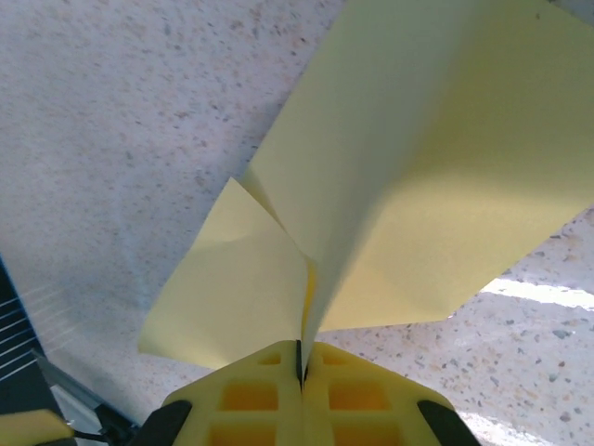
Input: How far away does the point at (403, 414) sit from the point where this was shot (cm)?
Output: 6 centimeters
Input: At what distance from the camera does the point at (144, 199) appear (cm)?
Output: 23 centimeters
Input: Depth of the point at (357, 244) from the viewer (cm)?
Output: 14 centimeters
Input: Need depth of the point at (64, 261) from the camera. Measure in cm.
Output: 36 centimeters
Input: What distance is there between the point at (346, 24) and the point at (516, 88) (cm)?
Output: 6 centimeters
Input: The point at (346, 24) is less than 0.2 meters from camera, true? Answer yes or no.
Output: yes
